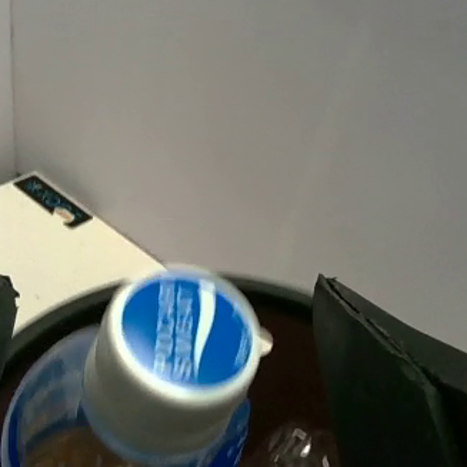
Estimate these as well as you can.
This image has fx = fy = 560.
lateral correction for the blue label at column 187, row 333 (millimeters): right 7
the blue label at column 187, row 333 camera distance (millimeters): 100
